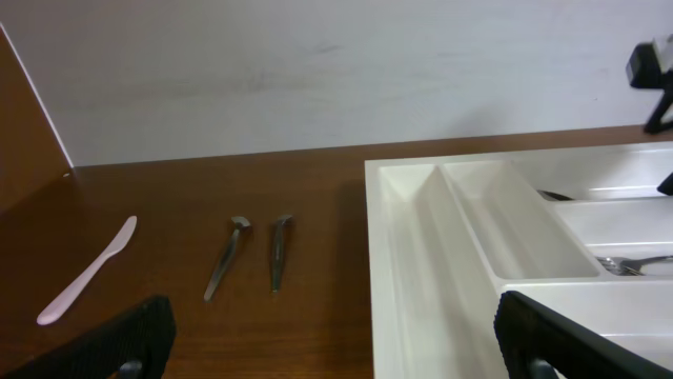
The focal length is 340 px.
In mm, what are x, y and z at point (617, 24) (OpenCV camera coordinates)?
(434, -257, 524)

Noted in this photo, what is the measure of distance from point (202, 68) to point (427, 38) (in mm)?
371

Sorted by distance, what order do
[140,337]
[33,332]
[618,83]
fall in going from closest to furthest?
[140,337]
[33,332]
[618,83]

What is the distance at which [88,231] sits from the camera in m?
0.452

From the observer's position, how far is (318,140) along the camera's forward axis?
2.047 ft

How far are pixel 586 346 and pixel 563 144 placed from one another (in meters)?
0.593

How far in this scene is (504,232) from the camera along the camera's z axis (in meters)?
0.378

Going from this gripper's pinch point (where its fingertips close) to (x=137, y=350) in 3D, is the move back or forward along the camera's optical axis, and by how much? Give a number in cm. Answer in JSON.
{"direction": "back", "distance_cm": 1.7}

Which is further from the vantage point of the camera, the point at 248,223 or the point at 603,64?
the point at 603,64

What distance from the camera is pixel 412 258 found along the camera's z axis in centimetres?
35.5

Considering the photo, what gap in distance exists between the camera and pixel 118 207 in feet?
1.637

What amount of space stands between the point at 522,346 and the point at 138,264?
1.325 ft

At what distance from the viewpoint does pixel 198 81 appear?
1.892 ft

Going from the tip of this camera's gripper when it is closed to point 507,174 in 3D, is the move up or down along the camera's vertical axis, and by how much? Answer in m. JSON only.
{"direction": "up", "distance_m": 0.053}

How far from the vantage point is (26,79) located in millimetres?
580

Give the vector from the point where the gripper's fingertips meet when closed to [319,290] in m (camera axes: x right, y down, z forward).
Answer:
(-0.017, 0.061, 0.230)

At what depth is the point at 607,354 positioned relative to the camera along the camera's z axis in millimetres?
60

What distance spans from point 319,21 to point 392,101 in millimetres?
176

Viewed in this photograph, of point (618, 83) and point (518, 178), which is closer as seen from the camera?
point (518, 178)

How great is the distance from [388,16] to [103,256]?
51.1 centimetres

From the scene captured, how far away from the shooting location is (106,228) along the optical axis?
0.453 metres

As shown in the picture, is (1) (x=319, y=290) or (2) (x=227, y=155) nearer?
(1) (x=319, y=290)

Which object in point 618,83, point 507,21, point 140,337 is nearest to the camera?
point 140,337

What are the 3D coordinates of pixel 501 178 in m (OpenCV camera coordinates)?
(0.199, -0.015, 0.415)

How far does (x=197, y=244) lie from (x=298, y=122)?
0.956 feet

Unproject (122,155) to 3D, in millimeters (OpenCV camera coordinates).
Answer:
(-407, -66, 641)

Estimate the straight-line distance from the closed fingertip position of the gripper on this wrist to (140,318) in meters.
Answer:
0.048
